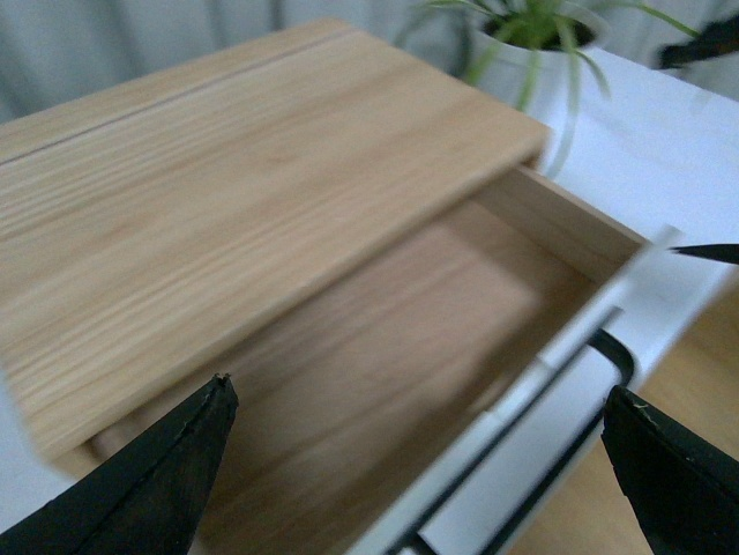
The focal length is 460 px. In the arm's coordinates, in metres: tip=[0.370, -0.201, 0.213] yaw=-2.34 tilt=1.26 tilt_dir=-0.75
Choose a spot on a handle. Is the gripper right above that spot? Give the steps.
Handle: at (618, 348)
Spot straight below the gripper: (397, 517)
Error right in the image ~ 0.140 m
Error up in the image ~ 0.109 m
Image right, in the arm's axes = (cos(yaw), sin(yaw)) = (cos(-2.34), sin(-2.34)) = (-0.696, -0.718)
Image up, in the arm's axes = (-sin(yaw), cos(yaw)) = (0.718, -0.696)
Move = error right * image right + error up * image up = 0.140 * (-0.696, -0.718) + 0.109 * (0.718, -0.696) = (-0.019, -0.176) m
Goal = tip + move = (0.370, -0.201) + (-0.019, -0.176) = (0.351, -0.377) m
Length of the move = sqrt((-0.019)**2 + (-0.176)**2) = 0.177 m
Lined up (within 0.02 m)? 0.177 >= 0.02, so no
